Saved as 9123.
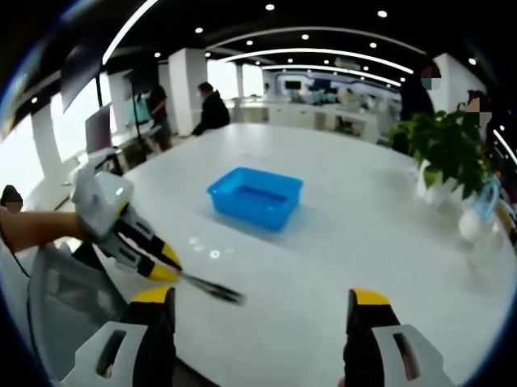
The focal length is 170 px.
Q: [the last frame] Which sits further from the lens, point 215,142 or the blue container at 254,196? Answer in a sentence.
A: Between the blue container at 254,196 and point 215,142, the object deeper in the scene is point 215,142.
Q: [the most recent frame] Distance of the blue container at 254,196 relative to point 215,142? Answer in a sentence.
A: The vector from point 215,142 to the blue container at 254,196 has a length of 530 mm.
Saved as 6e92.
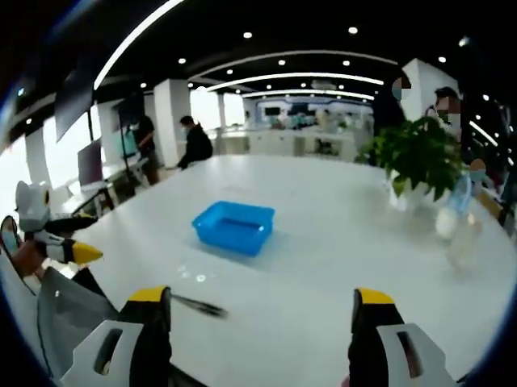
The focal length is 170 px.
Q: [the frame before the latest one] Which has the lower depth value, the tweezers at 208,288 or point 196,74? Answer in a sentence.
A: For the tweezers at 208,288 versus point 196,74, closer to the camera is the tweezers at 208,288.
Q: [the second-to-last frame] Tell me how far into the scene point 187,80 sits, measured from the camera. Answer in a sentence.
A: The camera is separated from point 187,80 by 2893 mm.
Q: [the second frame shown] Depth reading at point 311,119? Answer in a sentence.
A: The camera sees point 311,119 at a depth of 4165 mm.
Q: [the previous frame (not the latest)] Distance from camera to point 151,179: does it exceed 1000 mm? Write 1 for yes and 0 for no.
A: 0
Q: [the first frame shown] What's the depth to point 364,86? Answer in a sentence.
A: Point 364,86 has a depth from the camera of 3374 mm.
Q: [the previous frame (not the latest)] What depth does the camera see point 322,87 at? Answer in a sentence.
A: The camera depth at point 322,87 is 3991 mm.
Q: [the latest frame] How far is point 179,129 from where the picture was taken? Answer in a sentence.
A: Along the camera's viewing axis, point 179,129 is 3309 mm out.
